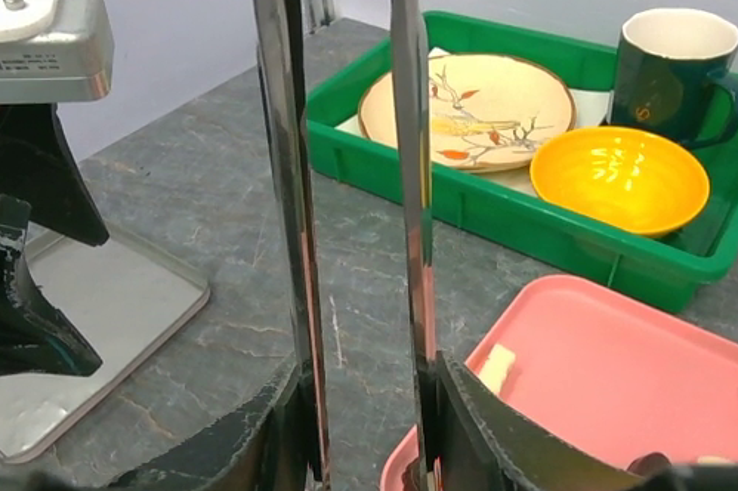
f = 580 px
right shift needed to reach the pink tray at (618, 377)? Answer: Yes
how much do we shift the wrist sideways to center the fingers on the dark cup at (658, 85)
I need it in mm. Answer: right: 213
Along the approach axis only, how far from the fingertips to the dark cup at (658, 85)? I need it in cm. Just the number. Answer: 31.4
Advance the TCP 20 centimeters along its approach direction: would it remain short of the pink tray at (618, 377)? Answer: No
